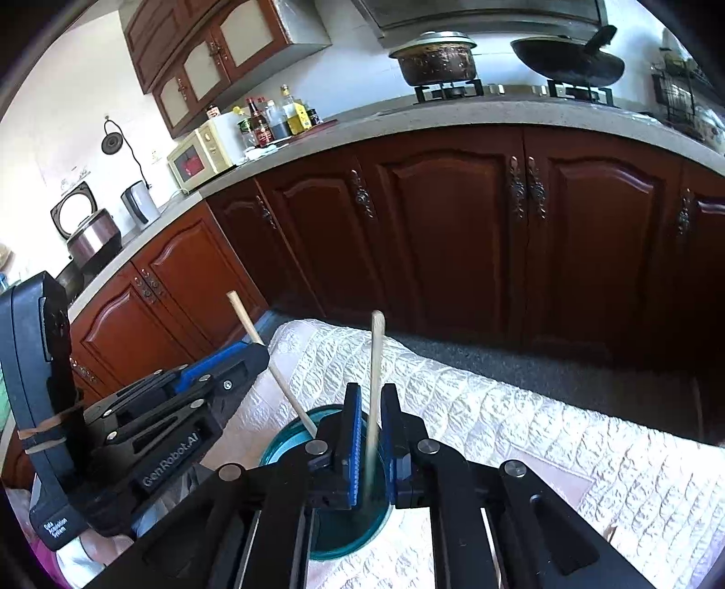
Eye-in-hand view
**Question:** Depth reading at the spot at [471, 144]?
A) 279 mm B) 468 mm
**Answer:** B)

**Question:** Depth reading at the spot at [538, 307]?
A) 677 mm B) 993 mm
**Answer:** A)

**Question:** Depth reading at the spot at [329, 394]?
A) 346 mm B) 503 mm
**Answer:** A)

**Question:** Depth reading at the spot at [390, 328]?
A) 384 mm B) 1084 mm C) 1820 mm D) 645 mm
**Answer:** B)

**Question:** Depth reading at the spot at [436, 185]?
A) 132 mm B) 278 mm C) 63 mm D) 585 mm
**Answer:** D)

